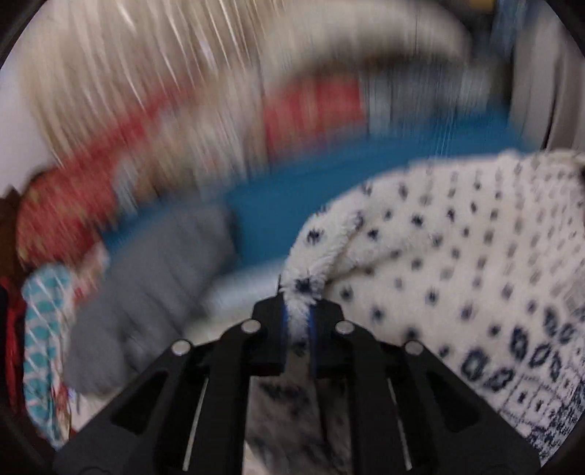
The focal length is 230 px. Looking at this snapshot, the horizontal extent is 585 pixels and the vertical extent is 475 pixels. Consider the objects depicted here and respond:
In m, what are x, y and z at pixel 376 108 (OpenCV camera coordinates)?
(0.190, -0.292, 0.443)

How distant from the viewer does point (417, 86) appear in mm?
435

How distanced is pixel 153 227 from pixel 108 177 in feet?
1.257

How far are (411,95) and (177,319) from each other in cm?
66.6

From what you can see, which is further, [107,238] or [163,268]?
[107,238]

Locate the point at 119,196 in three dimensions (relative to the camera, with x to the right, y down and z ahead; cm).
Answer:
(-49.1, -10.4, 48.5)

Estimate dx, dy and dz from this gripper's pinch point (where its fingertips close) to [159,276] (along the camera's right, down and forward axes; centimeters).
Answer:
(-18.9, 2.5, 14.2)

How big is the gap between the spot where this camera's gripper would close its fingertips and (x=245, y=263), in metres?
0.217

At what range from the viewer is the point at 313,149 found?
47.2cm

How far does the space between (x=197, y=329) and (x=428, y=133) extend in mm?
590

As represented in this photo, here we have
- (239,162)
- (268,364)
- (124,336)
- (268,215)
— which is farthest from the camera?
(239,162)

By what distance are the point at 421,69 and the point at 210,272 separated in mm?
708

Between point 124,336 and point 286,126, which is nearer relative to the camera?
point 124,336

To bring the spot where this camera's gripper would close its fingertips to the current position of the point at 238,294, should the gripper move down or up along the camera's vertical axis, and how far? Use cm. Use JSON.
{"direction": "down", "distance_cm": 5.0}

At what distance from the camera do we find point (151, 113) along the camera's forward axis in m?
0.563

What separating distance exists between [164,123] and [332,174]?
574mm

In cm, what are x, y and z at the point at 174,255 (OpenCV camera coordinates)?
(-17.4, 3.1, 29.5)

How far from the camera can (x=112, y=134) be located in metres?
0.568

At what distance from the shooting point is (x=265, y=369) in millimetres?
70

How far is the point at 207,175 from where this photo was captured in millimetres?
494

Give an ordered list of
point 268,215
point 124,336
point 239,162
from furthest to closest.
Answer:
1. point 239,162
2. point 268,215
3. point 124,336

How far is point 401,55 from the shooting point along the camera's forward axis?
1.356ft

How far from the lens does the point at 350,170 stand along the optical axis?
40.6 centimetres

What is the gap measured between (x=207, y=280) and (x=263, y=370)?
0.751ft

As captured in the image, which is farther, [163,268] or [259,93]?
[259,93]

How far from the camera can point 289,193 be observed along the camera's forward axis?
1.348ft

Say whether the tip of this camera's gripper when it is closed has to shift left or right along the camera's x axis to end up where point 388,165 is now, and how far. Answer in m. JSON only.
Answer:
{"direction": "right", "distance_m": 0.178}
